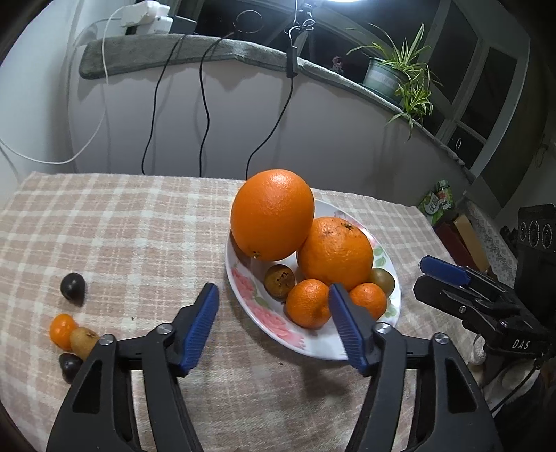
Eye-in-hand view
A string stretched from the large orange seen at [272, 215] to the brown fruit seen at [279, 280] would measure 2 inches.
Measured from the camera, the floral plate seen at [274, 325] is 5 inches away.
As for the large orange seen at [272, 215] and the brown fruit seen at [279, 280], the farther away is the brown fruit.
The floral plate seen at [274, 325] and the point at [245, 233] sit about 3 inches from each other.
The distance from the camera to the tabletop seen at [138, 226] comes out to 7 inches.
Measured from the camera, the point at [335, 363] is 6 inches away.
The photo places the point at [148, 227] at a depth of 7 inches.
The actual distance between the point at [130, 83] and the point at [335, 363] is close to 20 inches.
